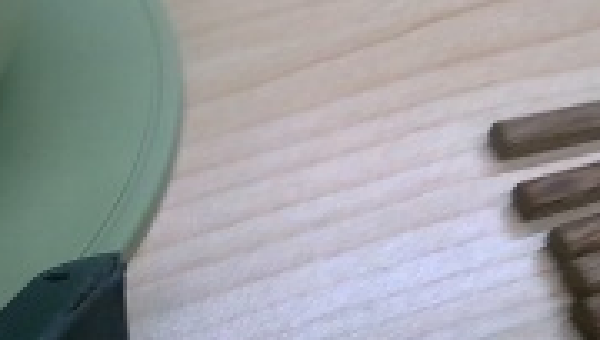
1. Depth reading at the saucer near (91, 111)?
143 mm
2. What's the as-the-crow-flies distance from the spot at pixel (101, 185) to the saucer near (91, 111)?
18 mm
3. i need the depth for the spot at pixel (561, 231)
132 mm
4. I'd like the distance from the camera to the spot at pixel (145, 301).
123 mm
5. Checking: how far is the spot at pixel (561, 178) from my camera right now?
140 mm
6. If you stretched a string from the spot at pixel (311, 261) straight to the spot at pixel (278, 258), how long would it be?
6 mm
7. Quick one: depth of the spot at pixel (278, 258)?
130 mm
8. How far do you reckon the spot at pixel (561, 178) is from the spot at pixel (561, 231)?
13 mm
